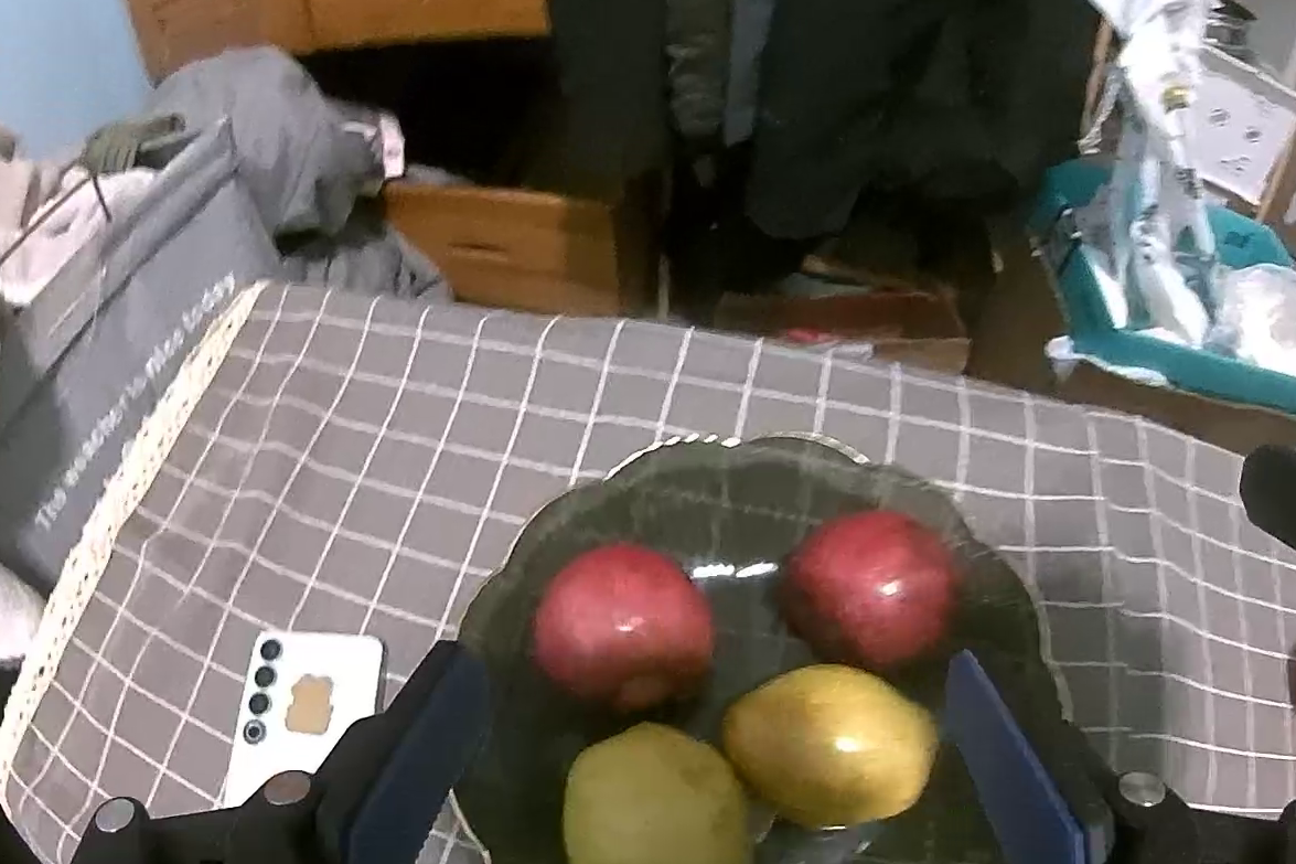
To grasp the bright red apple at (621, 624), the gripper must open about 6.8 cm.
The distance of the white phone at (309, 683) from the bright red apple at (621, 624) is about 16.4 cm.
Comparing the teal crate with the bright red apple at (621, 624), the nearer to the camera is the bright red apple.
